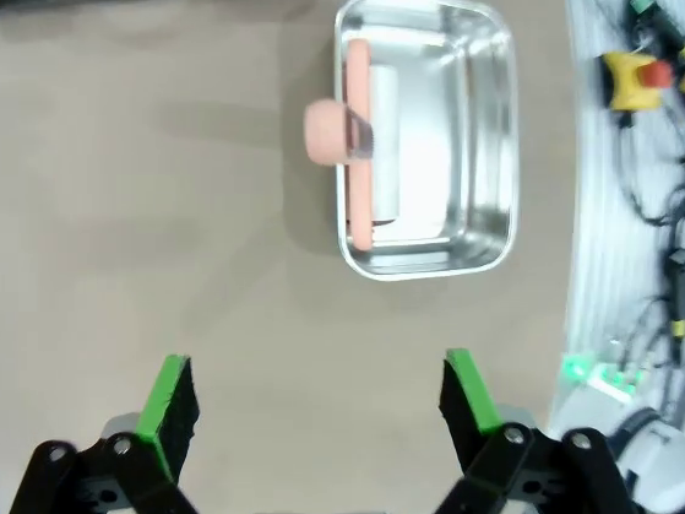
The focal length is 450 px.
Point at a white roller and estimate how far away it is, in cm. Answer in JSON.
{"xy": [384, 85], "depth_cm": 26.9}
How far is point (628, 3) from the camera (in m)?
0.49
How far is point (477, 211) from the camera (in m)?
0.33
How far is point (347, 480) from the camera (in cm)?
37.2
